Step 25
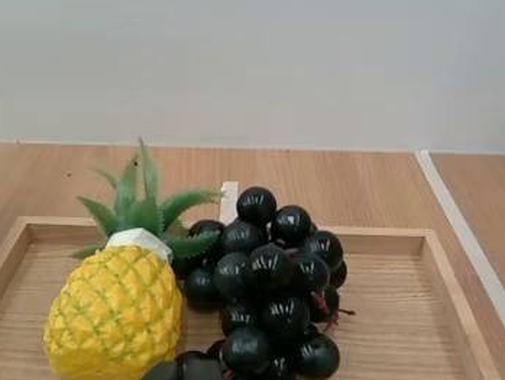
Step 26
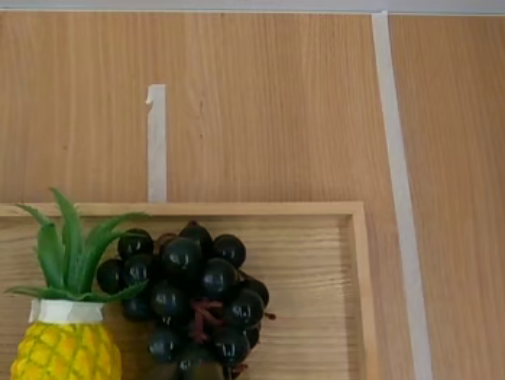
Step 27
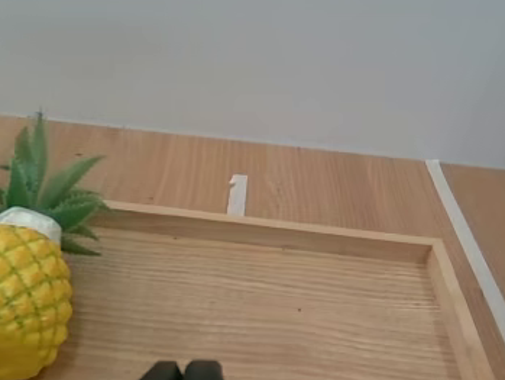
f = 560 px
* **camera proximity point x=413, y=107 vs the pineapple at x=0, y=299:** The pineapple at x=0, y=299
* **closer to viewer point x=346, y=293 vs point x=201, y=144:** Point x=346, y=293
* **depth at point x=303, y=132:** 486 millimetres
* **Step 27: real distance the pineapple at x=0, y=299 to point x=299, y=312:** 154 millimetres
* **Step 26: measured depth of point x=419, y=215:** 379 millimetres
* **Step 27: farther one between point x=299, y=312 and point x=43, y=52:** Point x=43, y=52
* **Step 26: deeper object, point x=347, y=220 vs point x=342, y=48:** Point x=342, y=48
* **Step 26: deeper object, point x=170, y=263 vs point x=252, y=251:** Point x=252, y=251
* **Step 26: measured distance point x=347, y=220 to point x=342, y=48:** 134 millimetres
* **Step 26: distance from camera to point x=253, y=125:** 391 millimetres
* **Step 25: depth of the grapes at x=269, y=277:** 238 millimetres
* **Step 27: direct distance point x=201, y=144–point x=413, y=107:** 178 millimetres
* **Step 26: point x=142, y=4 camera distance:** 409 millimetres
